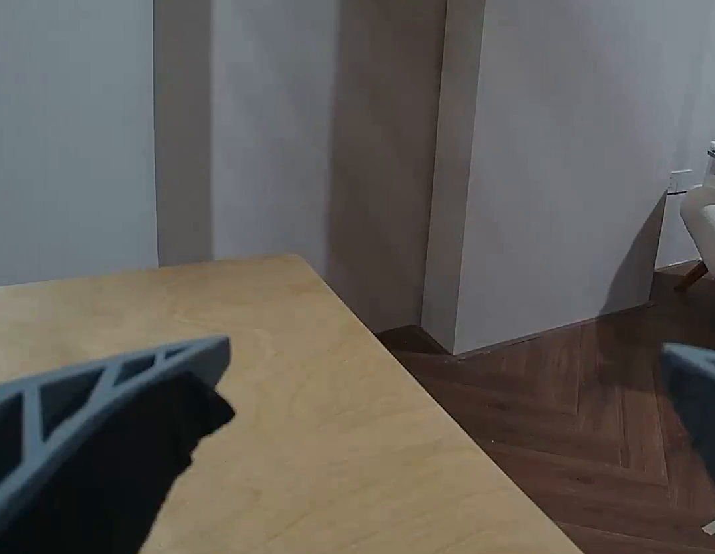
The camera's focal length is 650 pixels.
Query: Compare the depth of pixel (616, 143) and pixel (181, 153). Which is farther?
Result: pixel (616, 143)
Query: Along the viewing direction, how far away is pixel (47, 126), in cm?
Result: 122
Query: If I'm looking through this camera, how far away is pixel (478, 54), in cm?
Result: 157
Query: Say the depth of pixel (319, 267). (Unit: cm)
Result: 183
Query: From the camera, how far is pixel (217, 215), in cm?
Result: 164
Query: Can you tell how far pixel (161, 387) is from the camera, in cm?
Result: 10
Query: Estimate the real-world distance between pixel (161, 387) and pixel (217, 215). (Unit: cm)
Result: 158
